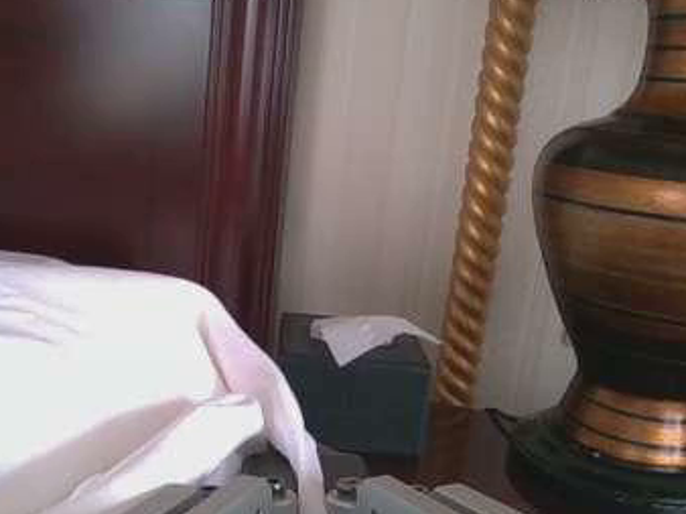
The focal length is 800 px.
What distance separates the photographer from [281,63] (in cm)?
76.2

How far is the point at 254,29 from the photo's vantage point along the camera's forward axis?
2.458 ft

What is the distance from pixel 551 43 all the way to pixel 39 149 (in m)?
0.548

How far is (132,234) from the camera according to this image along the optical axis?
825mm

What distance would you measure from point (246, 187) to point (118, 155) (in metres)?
0.141

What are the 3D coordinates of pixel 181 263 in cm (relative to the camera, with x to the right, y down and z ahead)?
(-17.3, 0.7, 83.8)

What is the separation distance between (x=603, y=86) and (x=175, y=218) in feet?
1.538

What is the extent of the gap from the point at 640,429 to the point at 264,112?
0.434 meters

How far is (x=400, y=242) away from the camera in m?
0.934

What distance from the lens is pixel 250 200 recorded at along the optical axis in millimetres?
797

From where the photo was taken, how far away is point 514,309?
92.0cm

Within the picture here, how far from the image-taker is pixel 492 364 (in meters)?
0.929

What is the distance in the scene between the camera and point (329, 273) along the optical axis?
95.0cm

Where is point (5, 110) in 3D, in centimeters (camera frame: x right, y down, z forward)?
(-35.4, -15.4, 80.7)

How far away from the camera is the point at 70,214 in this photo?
822 millimetres

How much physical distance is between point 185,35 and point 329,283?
335 millimetres

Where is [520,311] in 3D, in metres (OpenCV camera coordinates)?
(0.199, 0.063, 0.920)
